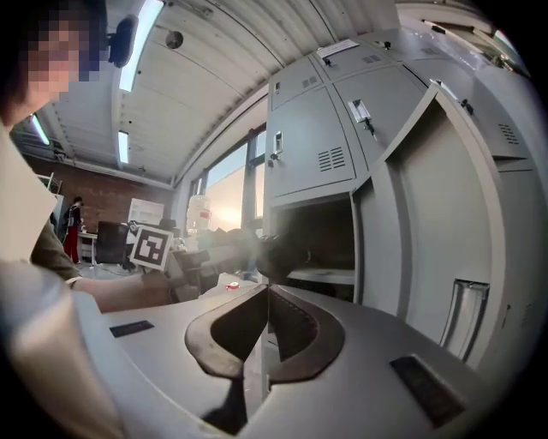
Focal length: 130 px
How far does the camera sit from the point at [207, 175]? A rough figure will do. Don't use digits.
=> Two hundred ninety-two centimetres
Roughly how far is the point at [235, 190] from the point at [162, 224] in the actual scene? A rough figure will do. Don't use digits.
=> One hundred sixty-eight centimetres
Depth of the point at [235, 190] from the viewer? A rough figure will do. Don't use digits.
=> One hundred ninety-eight centimetres
Please compute the straight-line distance between the point at [183, 137] and the point at [246, 207]. A rough figure will do. Don't use digits.
=> Two hundred thirty-one centimetres
From the viewpoint of this shot, is the point at [212, 189] under 600 centimetres away?
=> Yep
